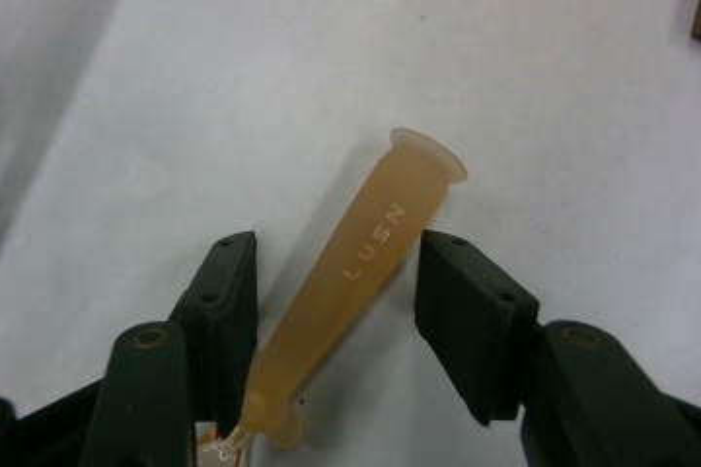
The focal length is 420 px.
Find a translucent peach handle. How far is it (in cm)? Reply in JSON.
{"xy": [400, 197], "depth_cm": 9.6}
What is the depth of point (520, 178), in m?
0.11
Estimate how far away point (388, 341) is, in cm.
10.9
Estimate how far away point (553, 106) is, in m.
0.11
